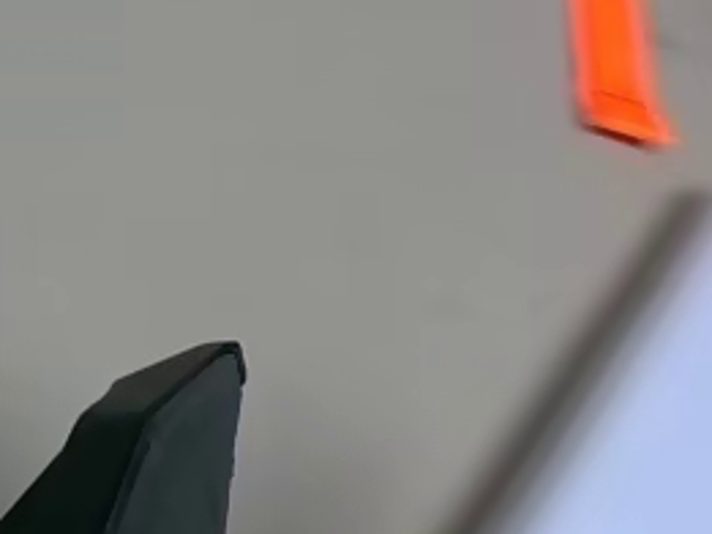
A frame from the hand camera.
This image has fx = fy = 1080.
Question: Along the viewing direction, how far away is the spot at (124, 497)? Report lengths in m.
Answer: 0.092

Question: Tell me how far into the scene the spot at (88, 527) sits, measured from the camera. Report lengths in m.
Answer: 0.088

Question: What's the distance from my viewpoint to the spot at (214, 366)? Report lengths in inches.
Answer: 4.7

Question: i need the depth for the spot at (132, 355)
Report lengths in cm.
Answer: 21.4

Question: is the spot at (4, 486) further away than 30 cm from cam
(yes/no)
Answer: no

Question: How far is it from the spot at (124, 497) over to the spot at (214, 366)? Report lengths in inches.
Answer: 1.1

